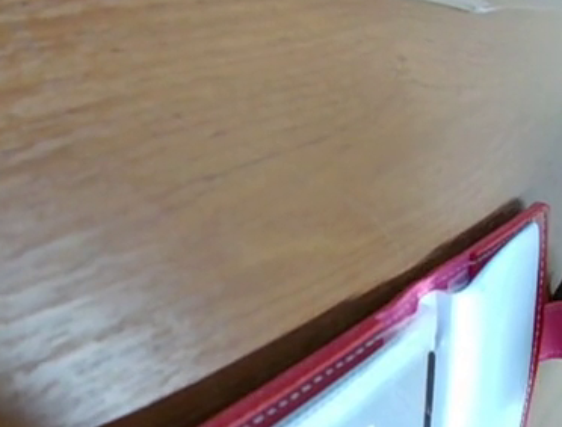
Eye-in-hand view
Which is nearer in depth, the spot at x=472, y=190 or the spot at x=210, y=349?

The spot at x=210, y=349.

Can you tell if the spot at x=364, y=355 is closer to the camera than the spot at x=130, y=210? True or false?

False.

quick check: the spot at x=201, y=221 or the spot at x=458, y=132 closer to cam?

The spot at x=201, y=221.

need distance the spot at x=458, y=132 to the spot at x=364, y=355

58 mm.

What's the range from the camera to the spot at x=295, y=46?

95 mm.

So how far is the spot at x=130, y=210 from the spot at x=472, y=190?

97 mm.

